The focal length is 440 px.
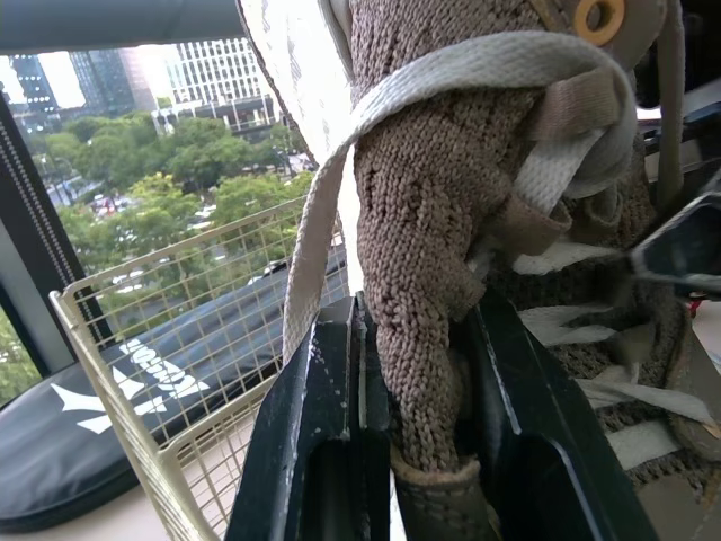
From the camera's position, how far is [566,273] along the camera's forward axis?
4.00 inches

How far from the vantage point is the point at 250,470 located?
0.192 ft

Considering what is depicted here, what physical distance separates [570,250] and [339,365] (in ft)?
0.20

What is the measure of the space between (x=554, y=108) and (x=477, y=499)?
63 millimetres

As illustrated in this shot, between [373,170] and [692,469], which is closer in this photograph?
[373,170]

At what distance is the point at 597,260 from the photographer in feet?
0.34

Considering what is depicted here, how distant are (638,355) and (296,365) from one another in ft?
0.28

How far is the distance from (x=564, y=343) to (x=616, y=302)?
0.02m

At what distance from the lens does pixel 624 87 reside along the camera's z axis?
0.07 meters

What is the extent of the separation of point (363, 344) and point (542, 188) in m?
0.04

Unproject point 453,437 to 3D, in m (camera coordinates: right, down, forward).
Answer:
(0.013, 0.025, 0.066)

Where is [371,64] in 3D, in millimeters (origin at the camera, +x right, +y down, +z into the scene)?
(1, -36, 77)

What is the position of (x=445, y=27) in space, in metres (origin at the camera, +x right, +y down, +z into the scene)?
(0.013, -0.040, 0.072)

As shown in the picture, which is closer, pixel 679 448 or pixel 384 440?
pixel 384 440

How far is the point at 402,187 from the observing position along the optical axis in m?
0.07

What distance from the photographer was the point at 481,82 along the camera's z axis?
68mm

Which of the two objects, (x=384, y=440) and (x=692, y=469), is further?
(x=692, y=469)

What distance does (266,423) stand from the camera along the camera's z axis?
6.2 centimetres

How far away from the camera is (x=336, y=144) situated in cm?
7.7

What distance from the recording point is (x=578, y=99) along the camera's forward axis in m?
0.07
